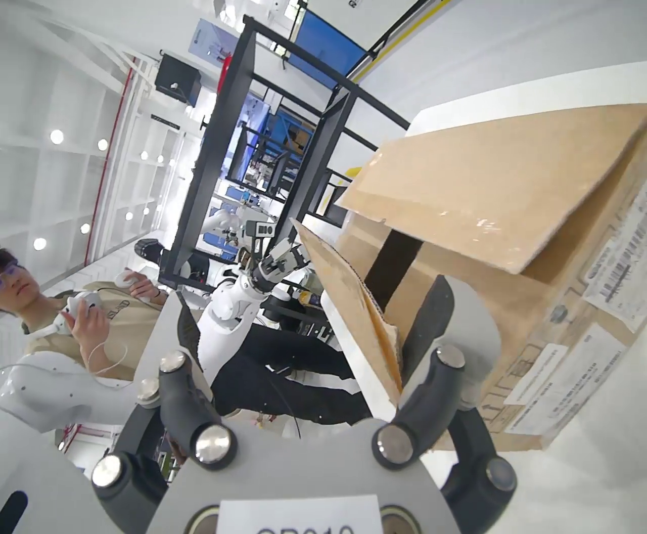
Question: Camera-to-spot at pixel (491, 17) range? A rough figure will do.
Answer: 140 cm

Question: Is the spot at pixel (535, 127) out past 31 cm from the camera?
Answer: no

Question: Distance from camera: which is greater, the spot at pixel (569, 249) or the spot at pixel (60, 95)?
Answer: the spot at pixel (60, 95)

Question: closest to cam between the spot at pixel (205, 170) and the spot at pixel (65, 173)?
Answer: the spot at pixel (205, 170)

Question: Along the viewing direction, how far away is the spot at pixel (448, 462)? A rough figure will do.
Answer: 29 cm

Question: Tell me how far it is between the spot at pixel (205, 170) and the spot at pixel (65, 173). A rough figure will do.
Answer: 466 cm

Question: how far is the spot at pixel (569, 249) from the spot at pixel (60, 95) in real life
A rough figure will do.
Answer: 515 cm

